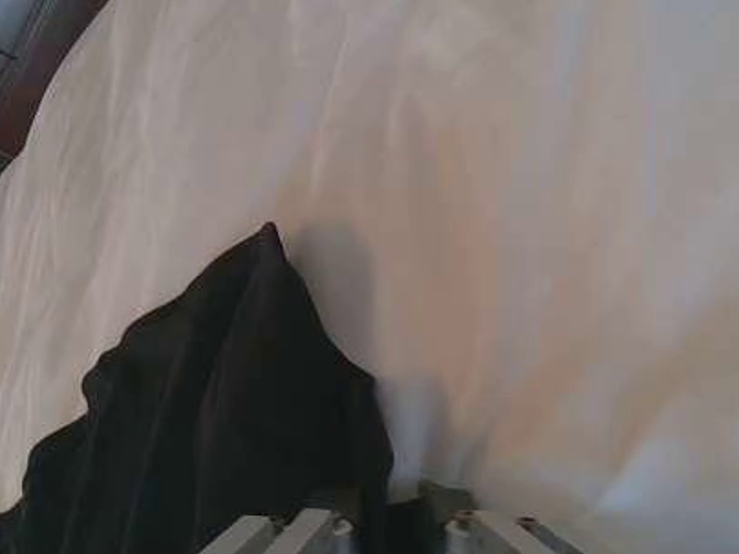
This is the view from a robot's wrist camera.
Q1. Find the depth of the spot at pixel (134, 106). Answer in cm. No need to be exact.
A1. Roughly 66 centimeters.

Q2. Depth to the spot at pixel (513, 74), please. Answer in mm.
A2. Around 235 millimeters.

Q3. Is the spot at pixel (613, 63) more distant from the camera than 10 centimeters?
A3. Yes

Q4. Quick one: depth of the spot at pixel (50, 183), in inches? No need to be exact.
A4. Approximately 32 inches.

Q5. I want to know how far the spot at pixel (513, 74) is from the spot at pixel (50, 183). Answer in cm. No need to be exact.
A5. approx 71 centimeters

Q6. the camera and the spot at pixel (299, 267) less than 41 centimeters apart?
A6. Yes

